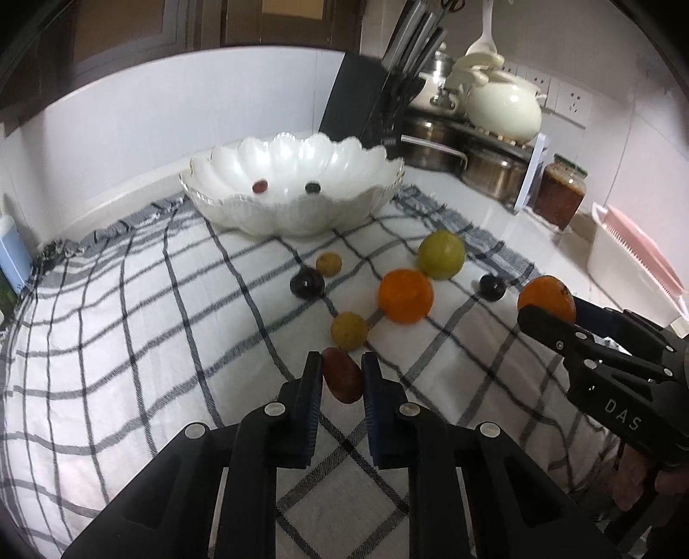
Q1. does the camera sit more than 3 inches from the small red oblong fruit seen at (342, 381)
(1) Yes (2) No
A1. 1

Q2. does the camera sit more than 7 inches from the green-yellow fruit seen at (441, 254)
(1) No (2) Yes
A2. 2

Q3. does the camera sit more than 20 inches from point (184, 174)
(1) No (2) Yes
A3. 1

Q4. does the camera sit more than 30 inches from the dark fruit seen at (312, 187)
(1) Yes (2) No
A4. 2

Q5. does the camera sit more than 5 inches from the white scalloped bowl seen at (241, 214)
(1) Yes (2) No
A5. 1

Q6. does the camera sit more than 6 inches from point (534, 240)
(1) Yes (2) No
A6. 1

